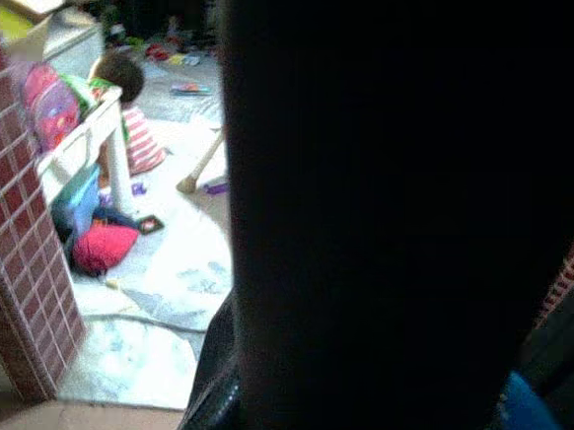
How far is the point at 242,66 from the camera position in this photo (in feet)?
0.17

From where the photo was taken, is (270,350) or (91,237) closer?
(270,350)

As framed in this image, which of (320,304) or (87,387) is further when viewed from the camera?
(87,387)

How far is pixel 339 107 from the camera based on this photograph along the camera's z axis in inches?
2.02

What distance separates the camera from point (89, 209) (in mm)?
1156

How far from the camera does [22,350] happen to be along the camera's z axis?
68.6cm

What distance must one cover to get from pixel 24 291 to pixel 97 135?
454mm

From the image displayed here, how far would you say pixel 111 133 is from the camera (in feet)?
3.57

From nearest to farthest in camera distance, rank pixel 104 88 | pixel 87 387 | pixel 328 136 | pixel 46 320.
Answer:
pixel 328 136 → pixel 46 320 → pixel 87 387 → pixel 104 88

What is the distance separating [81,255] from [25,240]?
43.1cm

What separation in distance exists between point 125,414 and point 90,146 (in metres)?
0.60

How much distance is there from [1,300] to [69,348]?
28.8 centimetres

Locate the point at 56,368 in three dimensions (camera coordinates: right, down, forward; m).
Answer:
(-0.462, 0.308, 0.790)

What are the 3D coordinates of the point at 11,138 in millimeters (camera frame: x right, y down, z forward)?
(-404, -112, 575)

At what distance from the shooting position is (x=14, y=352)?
692 millimetres

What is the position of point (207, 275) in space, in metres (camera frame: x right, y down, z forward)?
(-0.225, 0.172, 1.130)

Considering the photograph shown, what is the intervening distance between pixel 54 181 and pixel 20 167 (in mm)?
194

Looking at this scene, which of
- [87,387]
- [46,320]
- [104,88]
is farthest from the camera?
[104,88]

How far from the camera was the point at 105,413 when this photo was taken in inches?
31.38

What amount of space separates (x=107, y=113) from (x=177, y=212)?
1.367ft

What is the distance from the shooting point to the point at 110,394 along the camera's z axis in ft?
2.72

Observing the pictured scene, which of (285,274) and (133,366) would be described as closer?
(285,274)

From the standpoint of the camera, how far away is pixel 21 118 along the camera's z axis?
0.59m
